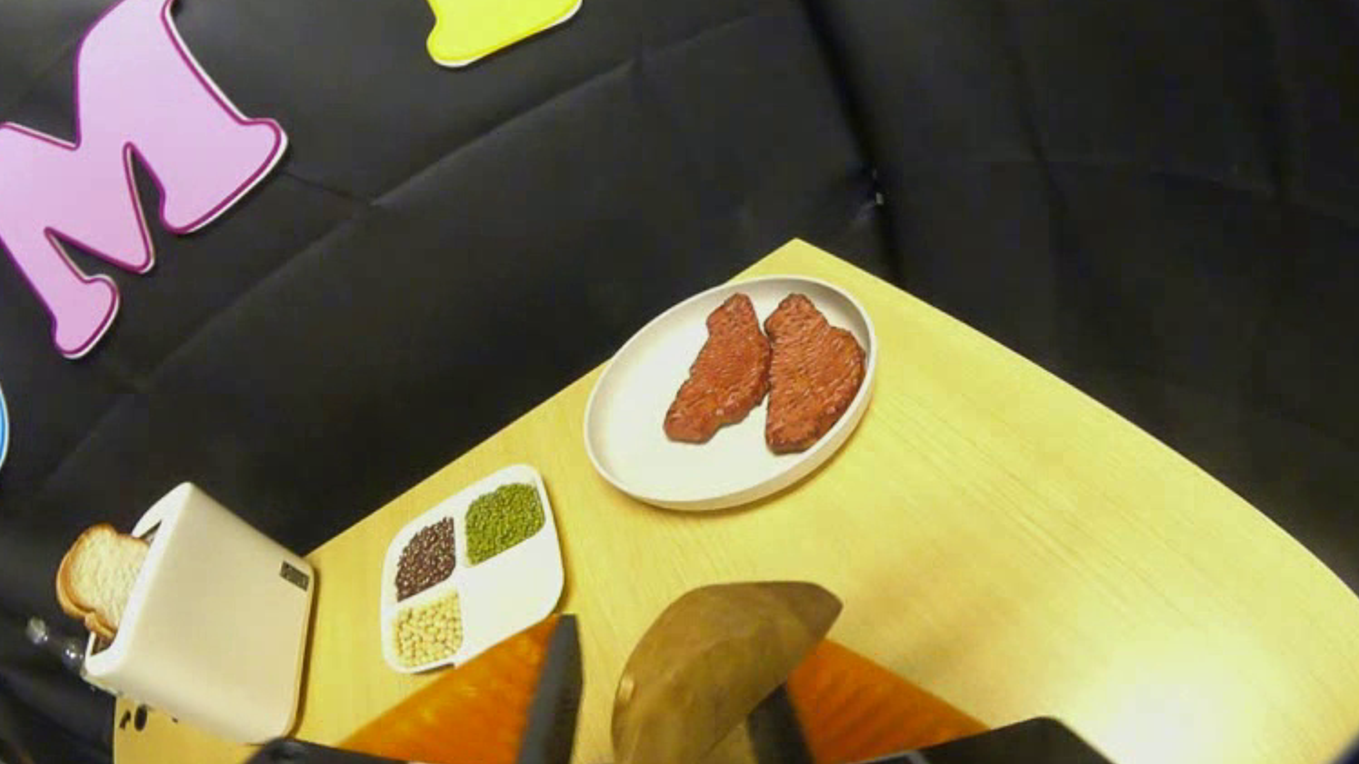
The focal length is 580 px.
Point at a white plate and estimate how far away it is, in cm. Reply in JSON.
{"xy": [679, 474], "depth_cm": 35.5}
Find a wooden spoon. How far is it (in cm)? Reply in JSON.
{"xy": [719, 688], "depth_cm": 9.3}
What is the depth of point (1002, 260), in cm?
63.5
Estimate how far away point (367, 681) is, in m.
0.327
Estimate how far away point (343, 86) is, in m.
0.428
